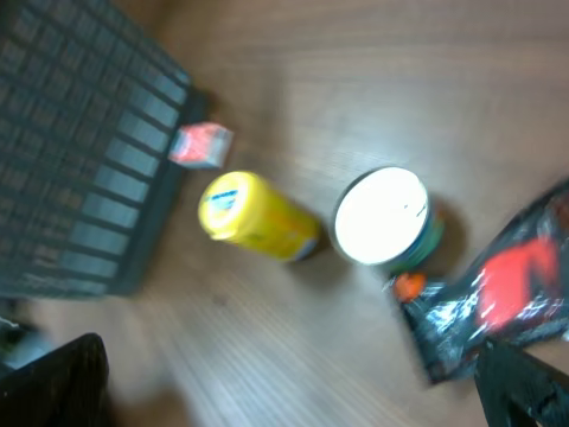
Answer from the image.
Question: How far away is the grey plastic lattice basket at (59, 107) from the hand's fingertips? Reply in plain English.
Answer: The grey plastic lattice basket lies roughly 42.9 cm from the fingertips.

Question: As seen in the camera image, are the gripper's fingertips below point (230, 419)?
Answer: No.

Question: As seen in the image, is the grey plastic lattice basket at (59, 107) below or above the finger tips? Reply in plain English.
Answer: The grey plastic lattice basket at (59, 107) appears above the finger tips in the image.

